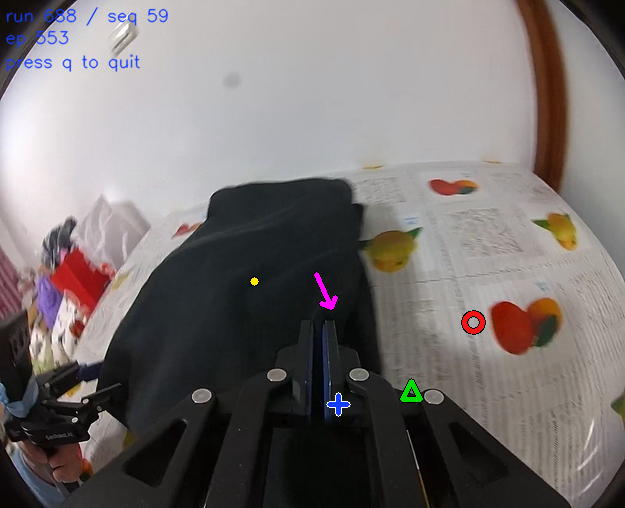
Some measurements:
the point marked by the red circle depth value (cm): 16.3
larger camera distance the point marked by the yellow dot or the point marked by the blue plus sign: point marked by the yellow dot
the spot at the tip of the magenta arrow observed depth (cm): 15.8
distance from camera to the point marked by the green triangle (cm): 14.3
